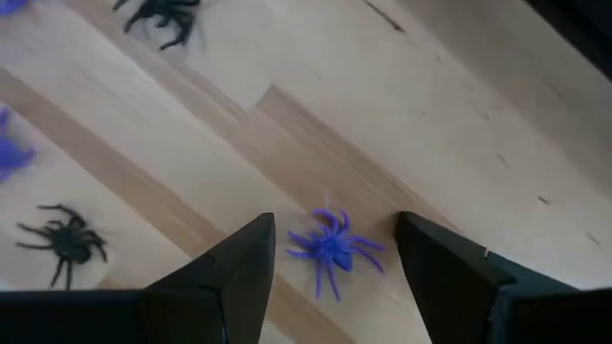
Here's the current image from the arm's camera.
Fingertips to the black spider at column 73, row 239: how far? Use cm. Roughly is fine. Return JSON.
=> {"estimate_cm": 10}
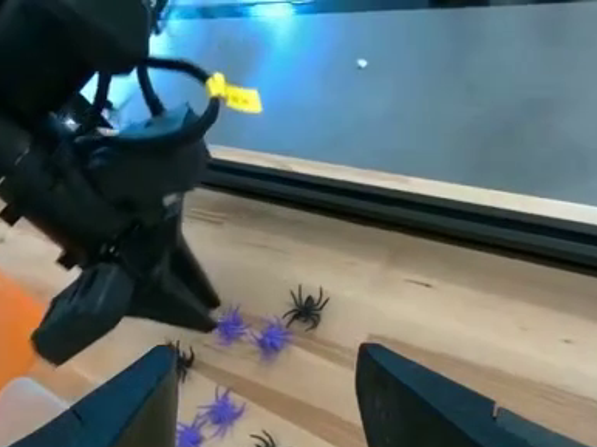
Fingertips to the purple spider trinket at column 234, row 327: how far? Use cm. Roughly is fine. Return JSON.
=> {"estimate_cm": 24}
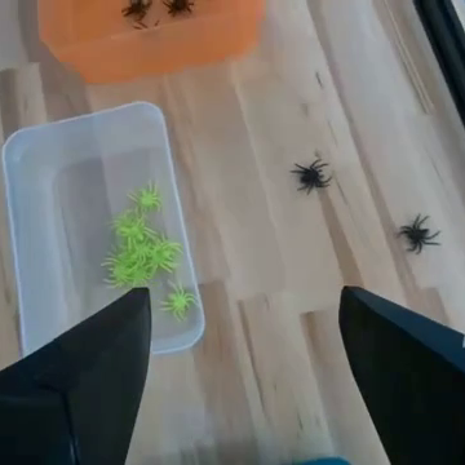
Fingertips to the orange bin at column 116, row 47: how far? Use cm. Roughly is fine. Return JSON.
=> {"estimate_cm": 31}
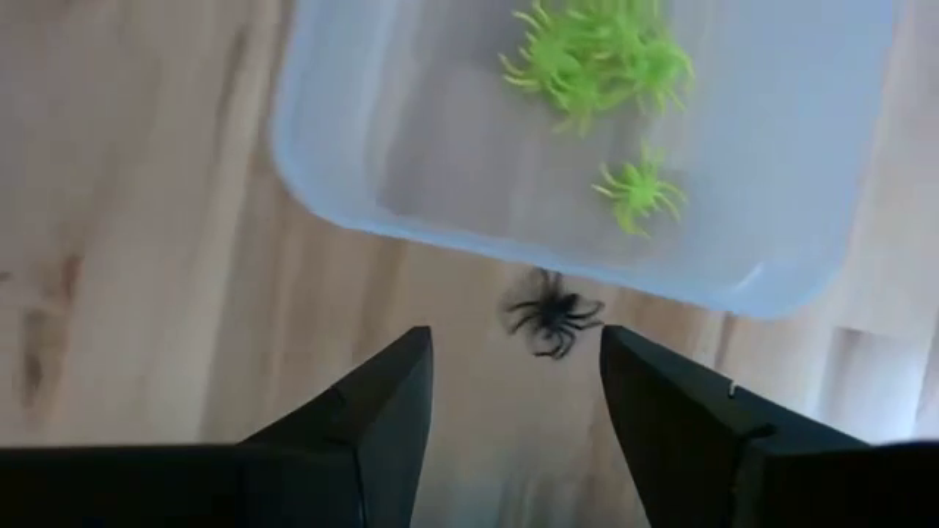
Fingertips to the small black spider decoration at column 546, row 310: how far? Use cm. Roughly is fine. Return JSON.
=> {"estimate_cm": 6}
